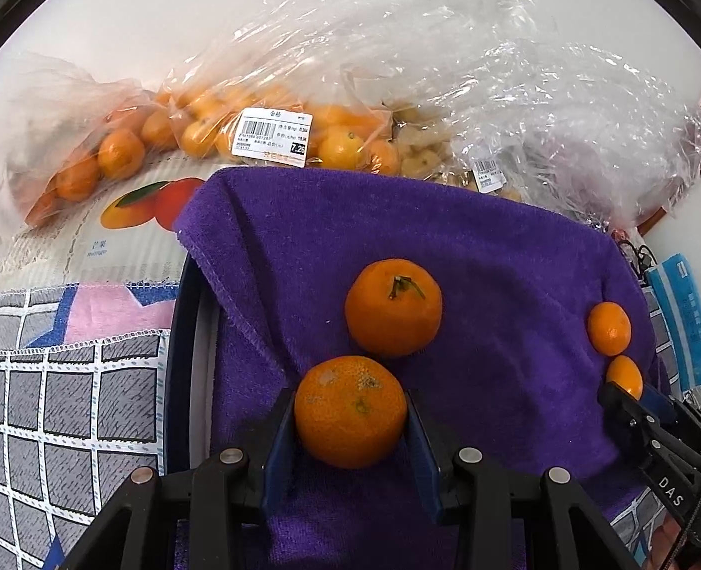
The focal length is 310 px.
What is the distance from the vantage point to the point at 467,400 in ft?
0.447

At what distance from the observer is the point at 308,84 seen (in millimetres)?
182

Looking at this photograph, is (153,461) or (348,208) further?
(348,208)

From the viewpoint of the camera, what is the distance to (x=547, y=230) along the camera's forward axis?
0.189 metres

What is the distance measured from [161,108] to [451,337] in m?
0.273

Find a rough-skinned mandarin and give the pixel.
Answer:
[350,409]

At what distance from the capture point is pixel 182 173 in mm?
190

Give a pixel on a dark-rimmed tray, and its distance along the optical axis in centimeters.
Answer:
(180,372), 9.8 centimeters

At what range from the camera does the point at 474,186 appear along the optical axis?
7.95 inches

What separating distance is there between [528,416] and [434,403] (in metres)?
0.060

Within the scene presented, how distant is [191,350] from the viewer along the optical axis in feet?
0.353

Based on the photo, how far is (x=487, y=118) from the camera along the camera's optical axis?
181 millimetres

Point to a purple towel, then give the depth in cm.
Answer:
[455, 251], 18.3 cm

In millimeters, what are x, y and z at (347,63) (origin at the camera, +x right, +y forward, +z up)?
(-2, 176, 157)

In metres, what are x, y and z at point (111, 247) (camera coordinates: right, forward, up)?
(-0.146, 0.146, 0.028)

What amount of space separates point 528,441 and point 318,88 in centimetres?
25.8

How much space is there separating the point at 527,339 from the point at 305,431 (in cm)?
14.3

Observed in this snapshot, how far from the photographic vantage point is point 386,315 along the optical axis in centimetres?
11.8

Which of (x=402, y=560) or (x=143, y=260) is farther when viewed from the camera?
(x=143, y=260)

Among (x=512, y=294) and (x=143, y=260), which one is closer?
(x=143, y=260)

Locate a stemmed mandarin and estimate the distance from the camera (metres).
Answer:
[393,306], 0.118 metres
